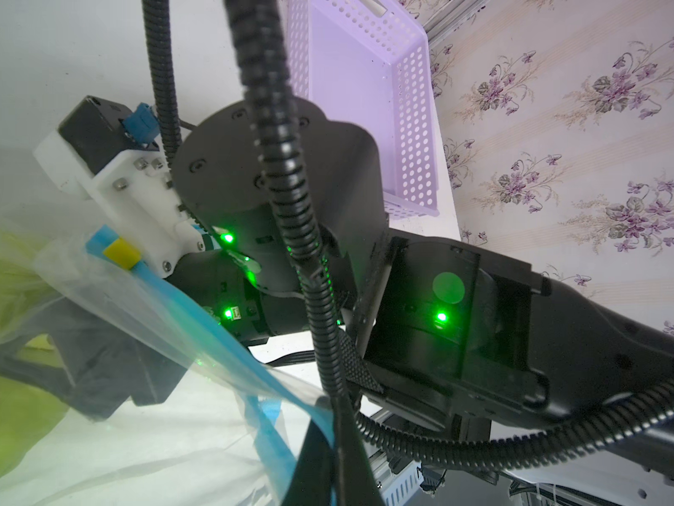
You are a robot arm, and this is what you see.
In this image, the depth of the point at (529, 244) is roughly 0.63 metres.
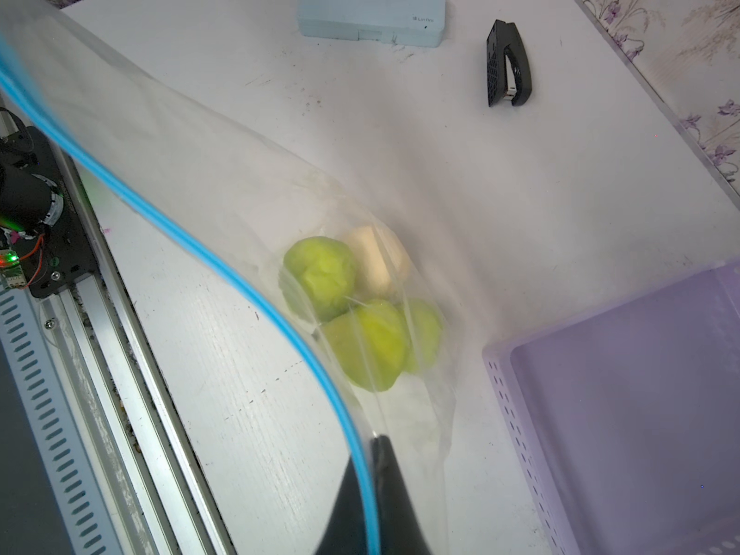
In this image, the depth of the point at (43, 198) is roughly 0.34 metres.
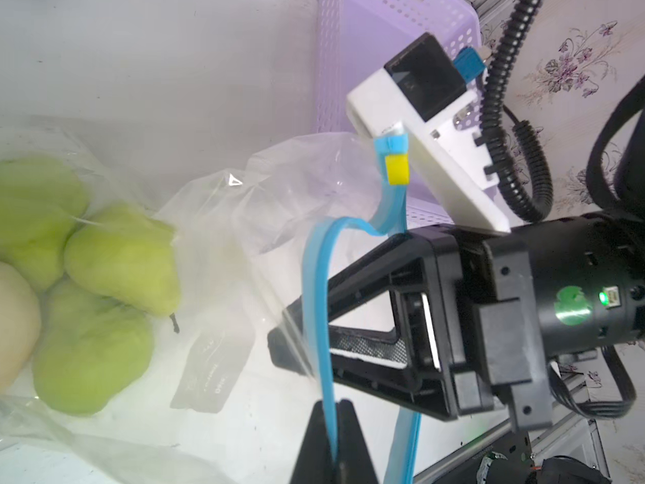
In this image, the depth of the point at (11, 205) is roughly 0.26 metres.
